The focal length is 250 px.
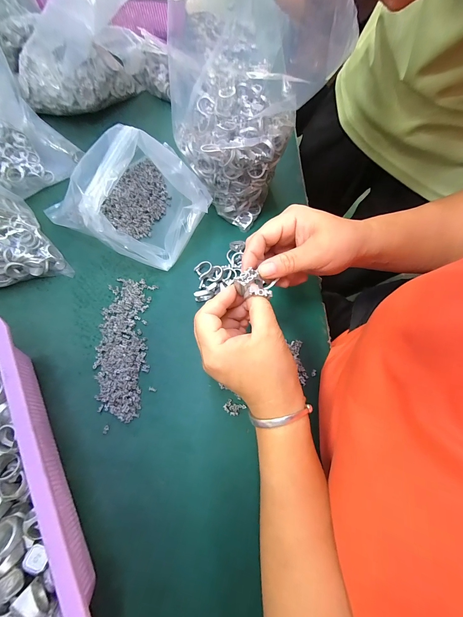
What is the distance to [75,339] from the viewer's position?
31.2cm

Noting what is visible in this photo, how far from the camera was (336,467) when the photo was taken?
198 mm

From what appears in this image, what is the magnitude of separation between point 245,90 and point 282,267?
10.63 inches

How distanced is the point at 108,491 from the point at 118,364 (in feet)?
0.421

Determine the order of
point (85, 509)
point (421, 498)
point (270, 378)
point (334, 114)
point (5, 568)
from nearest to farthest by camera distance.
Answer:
point (421, 498), point (270, 378), point (5, 568), point (85, 509), point (334, 114)

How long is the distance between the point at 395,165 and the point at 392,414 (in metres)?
0.351

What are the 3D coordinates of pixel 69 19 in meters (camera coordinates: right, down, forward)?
(-0.210, -0.374, 0.324)

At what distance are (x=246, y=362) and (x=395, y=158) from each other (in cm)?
36.5

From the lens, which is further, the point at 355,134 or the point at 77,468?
the point at 355,134

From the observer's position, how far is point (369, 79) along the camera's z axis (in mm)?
329

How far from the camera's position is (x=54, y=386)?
0.292m

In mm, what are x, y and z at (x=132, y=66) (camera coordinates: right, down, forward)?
(-155, -379, 393)

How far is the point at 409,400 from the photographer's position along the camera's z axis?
0.543ft

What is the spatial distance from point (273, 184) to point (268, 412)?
1.135 ft

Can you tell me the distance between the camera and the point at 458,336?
0.152 meters

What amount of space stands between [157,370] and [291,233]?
21.5 centimetres

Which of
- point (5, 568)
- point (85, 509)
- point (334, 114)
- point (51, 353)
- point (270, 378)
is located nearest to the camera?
point (270, 378)

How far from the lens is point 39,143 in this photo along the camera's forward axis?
39.7 centimetres

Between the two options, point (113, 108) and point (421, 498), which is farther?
point (113, 108)

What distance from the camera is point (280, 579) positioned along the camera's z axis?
17.1cm

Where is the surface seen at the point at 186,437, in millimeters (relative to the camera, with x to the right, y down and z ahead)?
(-50, 143, 279)

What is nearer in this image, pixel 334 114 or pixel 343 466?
pixel 343 466

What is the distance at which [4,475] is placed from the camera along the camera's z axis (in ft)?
0.761
